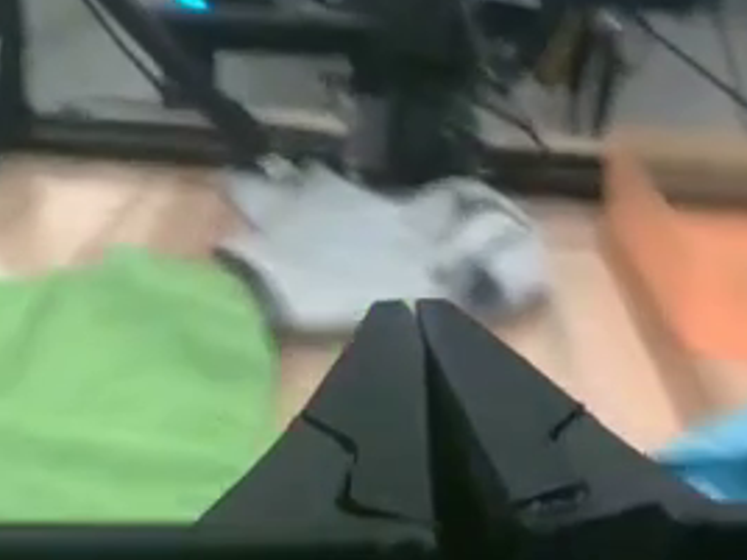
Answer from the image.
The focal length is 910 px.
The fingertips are 0.224 metres off the table.
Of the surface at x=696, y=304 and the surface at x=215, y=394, the surface at x=215, y=394 is lower.
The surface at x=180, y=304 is 0.021 metres above the table.
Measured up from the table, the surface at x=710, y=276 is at 0.050 metres.
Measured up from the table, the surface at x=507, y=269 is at 0.034 metres.
